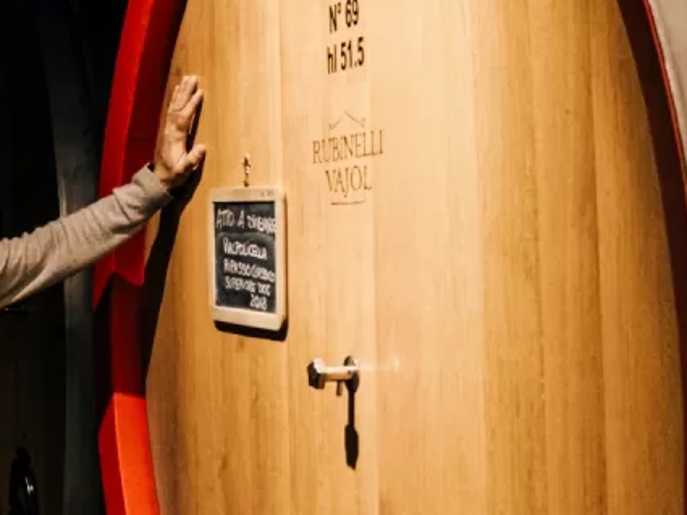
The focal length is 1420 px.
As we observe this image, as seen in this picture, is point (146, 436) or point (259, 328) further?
point (146, 436)

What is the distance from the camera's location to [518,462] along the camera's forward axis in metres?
1.22

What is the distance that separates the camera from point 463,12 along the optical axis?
4.15 feet

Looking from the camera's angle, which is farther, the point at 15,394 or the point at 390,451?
the point at 15,394

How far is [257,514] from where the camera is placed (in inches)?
68.8

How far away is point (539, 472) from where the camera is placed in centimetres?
119

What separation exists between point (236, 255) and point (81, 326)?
49 centimetres

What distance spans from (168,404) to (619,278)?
106 centimetres

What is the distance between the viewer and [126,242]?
6.94 feet

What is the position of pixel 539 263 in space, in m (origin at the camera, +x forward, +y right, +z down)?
(1.18, 0.16, 0.01)

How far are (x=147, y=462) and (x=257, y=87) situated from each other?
2.12ft

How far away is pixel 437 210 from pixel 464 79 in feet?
0.40

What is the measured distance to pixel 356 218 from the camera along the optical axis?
1471mm

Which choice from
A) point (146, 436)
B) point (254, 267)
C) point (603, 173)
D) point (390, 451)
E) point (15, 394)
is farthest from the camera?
point (15, 394)

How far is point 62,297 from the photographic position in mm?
2406

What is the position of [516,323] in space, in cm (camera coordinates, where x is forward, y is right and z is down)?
(121, 14, 6)

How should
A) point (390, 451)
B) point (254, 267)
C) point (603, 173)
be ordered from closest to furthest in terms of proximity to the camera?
1. point (603, 173)
2. point (390, 451)
3. point (254, 267)

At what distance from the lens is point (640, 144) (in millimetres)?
1056

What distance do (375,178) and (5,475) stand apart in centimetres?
164

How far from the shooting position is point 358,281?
1.47 metres

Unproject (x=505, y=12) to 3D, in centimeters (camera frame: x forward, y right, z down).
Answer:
(121, 13, -20)

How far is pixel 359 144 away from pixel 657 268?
482 millimetres

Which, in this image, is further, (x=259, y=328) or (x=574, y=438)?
(x=259, y=328)
